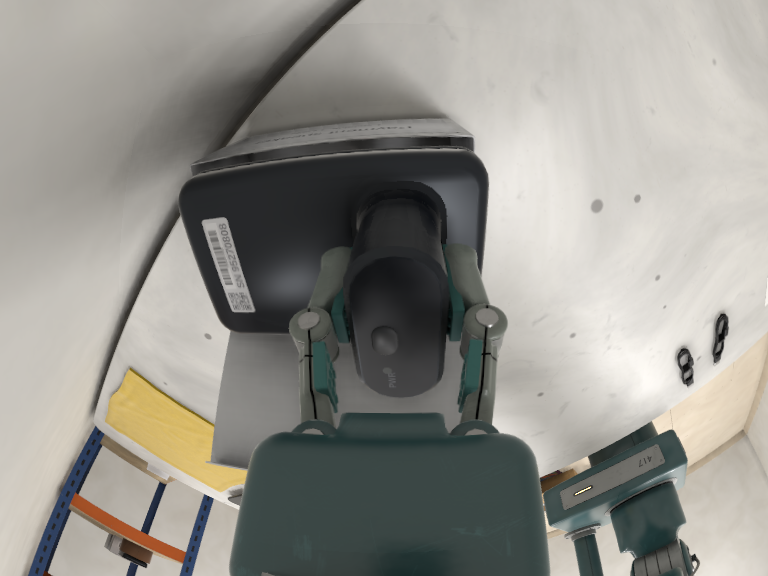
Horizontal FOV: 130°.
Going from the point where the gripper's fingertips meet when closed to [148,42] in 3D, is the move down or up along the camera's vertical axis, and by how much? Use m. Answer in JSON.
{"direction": "up", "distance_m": 0.078}

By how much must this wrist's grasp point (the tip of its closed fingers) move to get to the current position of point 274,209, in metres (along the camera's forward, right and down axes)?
(0.011, -0.050, -0.029)

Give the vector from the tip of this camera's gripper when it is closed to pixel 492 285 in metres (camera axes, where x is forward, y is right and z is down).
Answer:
(0.166, 0.090, 0.001)

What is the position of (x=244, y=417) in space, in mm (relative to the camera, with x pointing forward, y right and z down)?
(176, -82, 76)

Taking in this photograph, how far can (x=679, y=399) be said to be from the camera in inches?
15.68

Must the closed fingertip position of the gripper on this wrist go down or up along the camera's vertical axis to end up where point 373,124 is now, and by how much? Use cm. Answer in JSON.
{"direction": "up", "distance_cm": 9.9}

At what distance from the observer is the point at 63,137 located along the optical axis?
0.066 metres

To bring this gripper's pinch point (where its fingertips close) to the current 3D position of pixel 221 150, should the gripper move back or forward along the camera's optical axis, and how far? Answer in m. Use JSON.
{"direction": "forward", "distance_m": 0.057}

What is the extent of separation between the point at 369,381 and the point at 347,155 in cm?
8.6

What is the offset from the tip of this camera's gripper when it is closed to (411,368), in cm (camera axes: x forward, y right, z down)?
(-1.1, 0.4, 2.9)

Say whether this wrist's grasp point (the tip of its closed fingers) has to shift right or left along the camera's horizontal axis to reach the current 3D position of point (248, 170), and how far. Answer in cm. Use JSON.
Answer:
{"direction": "left", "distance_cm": 6.1}

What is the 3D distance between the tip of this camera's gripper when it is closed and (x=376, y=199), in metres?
0.031

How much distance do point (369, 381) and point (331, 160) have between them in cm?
8.3

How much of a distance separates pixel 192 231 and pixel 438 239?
11.2cm

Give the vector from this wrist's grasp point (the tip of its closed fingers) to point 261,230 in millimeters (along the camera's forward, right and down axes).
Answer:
(17, -58, -22)

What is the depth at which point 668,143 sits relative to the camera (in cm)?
19.6

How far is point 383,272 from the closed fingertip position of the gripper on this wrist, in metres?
0.032

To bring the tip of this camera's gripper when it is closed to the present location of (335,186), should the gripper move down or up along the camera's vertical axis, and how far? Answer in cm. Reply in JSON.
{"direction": "up", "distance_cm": 3.6}

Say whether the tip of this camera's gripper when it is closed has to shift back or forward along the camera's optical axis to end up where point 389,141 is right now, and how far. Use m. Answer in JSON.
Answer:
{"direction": "forward", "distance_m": 0.101}

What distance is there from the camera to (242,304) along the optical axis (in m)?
0.160
